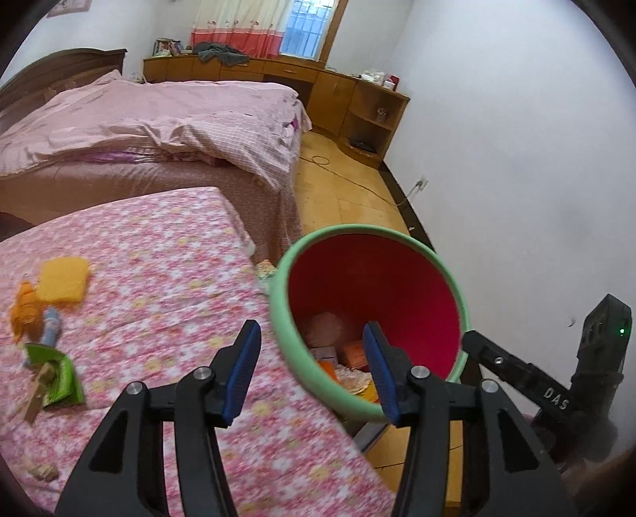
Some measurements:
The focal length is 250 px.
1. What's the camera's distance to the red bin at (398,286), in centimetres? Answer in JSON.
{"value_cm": 36.6}
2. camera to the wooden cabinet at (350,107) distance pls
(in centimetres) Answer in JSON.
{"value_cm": 211.7}
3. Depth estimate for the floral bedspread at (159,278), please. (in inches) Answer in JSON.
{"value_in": 8.4}
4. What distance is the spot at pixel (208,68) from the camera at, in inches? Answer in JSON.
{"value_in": 77.3}
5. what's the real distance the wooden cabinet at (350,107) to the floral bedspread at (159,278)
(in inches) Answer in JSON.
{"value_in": 99.8}
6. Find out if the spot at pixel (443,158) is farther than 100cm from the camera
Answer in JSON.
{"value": true}
